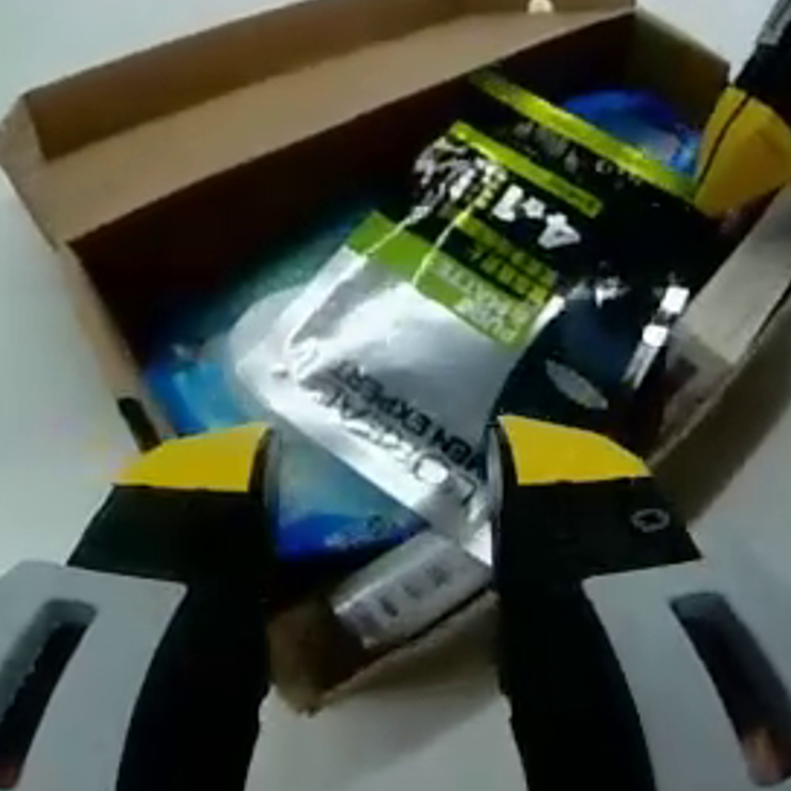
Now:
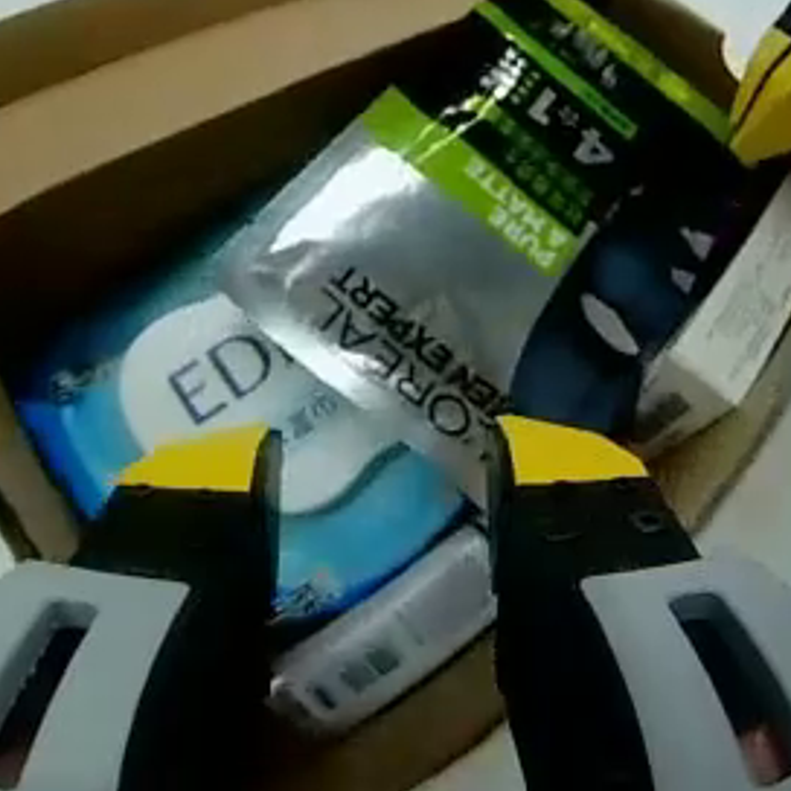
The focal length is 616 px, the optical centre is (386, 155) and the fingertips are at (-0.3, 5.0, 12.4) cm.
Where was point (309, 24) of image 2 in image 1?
[380, 66]
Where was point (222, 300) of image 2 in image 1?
[308, 287]
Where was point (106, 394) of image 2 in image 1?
[211, 363]
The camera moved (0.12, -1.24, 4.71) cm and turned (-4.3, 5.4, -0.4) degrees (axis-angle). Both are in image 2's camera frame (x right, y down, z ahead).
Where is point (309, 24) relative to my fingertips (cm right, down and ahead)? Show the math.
Match in image 1: (380, 66)
Lens distortion: too large to triangulate
Depth by eye ≈ 25.3 cm
Right of the camera = (x − centre x) × depth ÷ focal length = (309 − 386) × 25.3 ÷ 616 = -3.2 cm
Down from the camera = (y − centre y) × depth ÷ focal length = (24 − 155) × 25.3 ÷ 616 = -5.4 cm
Offset = (right, down, depth) − fingertips = (-3.2, -5.4, 25.3) − (-0.3, 5.0, 12.4) = (-2.9, -10.4, 12.9) cm
Between the fingers? no
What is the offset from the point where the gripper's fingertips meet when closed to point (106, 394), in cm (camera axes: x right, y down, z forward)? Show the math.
Match in image 1: (211, 363)
Lens distortion: too large to triangulate
Depth by eye ≈ 15.7 cm
Right of the camera ≈ -8.2 cm
Down from the camera ≈ 7.0 cm
Offset = (right, down, depth) − fingertips = (-8.2, 7.0, 15.7) − (-0.3, 5.0, 12.4) = (-7.9, 2.0, 3.3) cm
Between the fingers? no
